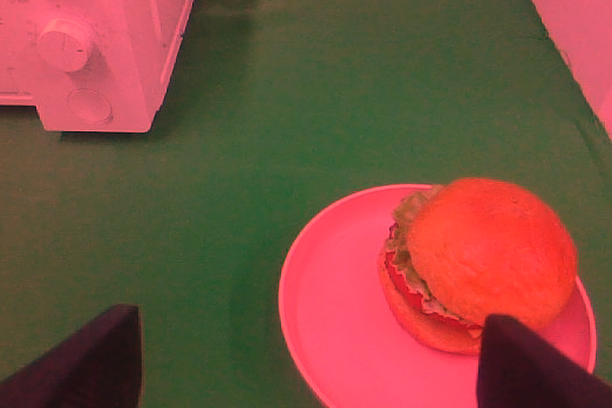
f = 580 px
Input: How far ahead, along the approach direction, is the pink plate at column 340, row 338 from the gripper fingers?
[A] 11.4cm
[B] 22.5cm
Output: B
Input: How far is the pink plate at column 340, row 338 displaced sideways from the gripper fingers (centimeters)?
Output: 2.0cm right.
